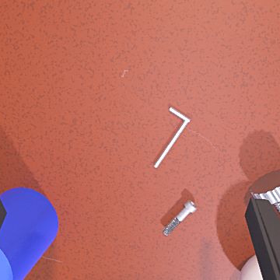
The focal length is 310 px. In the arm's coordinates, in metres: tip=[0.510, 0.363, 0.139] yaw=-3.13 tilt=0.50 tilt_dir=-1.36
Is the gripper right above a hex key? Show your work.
Hex key: pixel (175, 135)
Where the gripper would land: (149, 148)
Gap right in the picture ≈ 0.020 m
Gap up in the picture ≈ 0.011 m
Picture right, in the arm's axes = (cos(yaw), sin(yaw)) = (cos(-3.13), sin(-3.13)) = (-1.000, -0.012)
Picture up, in the arm's axes = (-sin(yaw), cos(yaw)) = (0.012, -1.000)
Move = gap right × picture right + gap up × picture up = 0.020 × (-1.000, -0.012) + 0.011 × (0.012, -1.000) = (-0.020, -0.011) m
Target = tip + move = (0.510, 0.363) + (-0.020, -0.011) = (0.490, 0.352) m
Distance to move = √((-0.020)² + (-0.011)²) = 0.023 m
Lined up (within 0.02 m)? 0.023 ≥ 0.02, so no
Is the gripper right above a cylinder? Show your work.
Cylinder: pixel (14, 237)
Where the gripper would land: (149, 148)
Gap right in the picture ≈ -0.080 m
Gap up in the picture ≈ -0.048 m
Picture right, in the arm's axes = (cos(yaw), sin(yaw)) = (cos(-3.13), sin(-3.13)) = (-1.000, -0.012)
Picture up, in the arm's axes = (-sin(yaw), cos(yaw)) = (0.012, -1.000)
Move = gap right × picture right + gap up × picture up = -0.080 × (-1.000, -0.012) + (-0.048) × (0.012, -1.000) = (0.079, 0.049) m
Target = tip + move = (0.510, 0.363) + (0.079, 0.049) = (0.589, 0.412) m
Distance to move = √(0.079² + 0.049²) = 0.093 m
Lined up (within 0.02 m)? 0.093 ≥ 0.02, so no
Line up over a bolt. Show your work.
Bolt: pixel (181, 216)
Where the gripper would land: (149, 148)
Gap right in the picture ≈ 0.025 m
Gap up in the picture ≈ -0.049 m
Picture right, in the arm's axes = (cos(yaw), sin(yaw)) = (cos(-3.13), sin(-3.13)) = (-1.000, -0.012)
Picture up, in the arm's axes = (-sin(yaw), cos(yaw)) = (0.012, -1.000)
Move = gap right × picture right + gap up × picture up = 0.025 × (-1.000, -0.012) + (-0.049) × (0.012, -1.000) = (-0.026, 0.049) m
Target = tip + move = (0.510, 0.363) + (-0.026, 0.049) = (0.484, 0.412) m
Distance to move = √((-0.026)² + 0.049²) = 0.055 m
Lined up before moving (within 0.02 m)? 0.055 ≥ 0.02, so no
